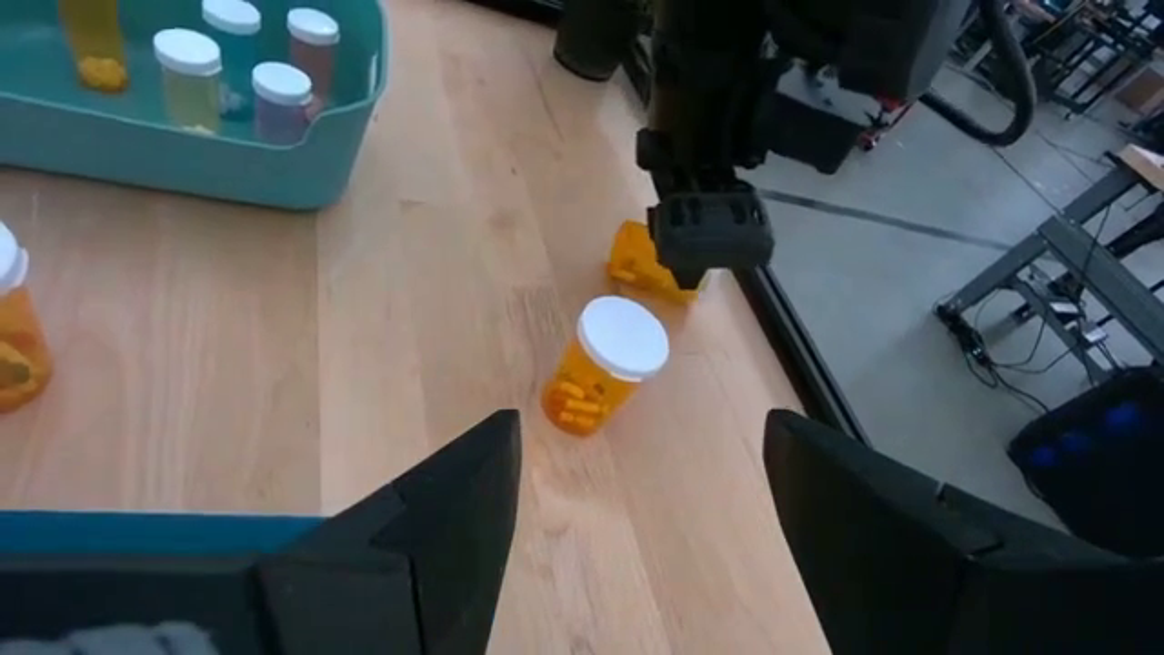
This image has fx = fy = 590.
### Looking from the camera, on which side of the orange bottle at (26, 362) would you find the white cap at (621, 328), left or right?
right

### Copying the photo's arrangement of the white cap at (621, 328) and the orange bottle at (26, 362) onto a shelf, which side would the orange bottle at (26, 362) occupy, left or right?
left

